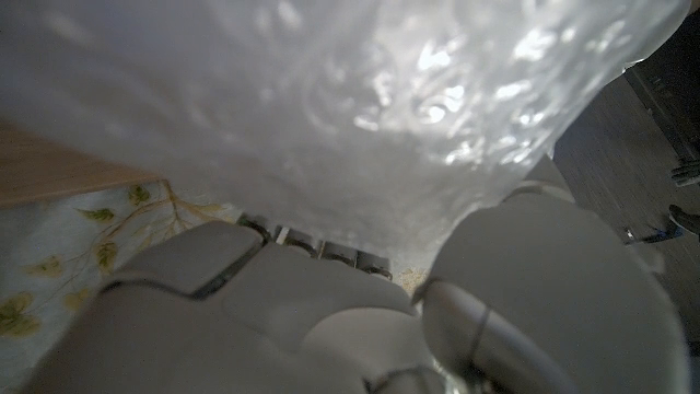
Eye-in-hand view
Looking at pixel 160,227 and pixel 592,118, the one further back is pixel 592,118.
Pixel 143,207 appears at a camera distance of 367 mm.
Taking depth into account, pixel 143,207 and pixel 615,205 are 2235 mm apart.
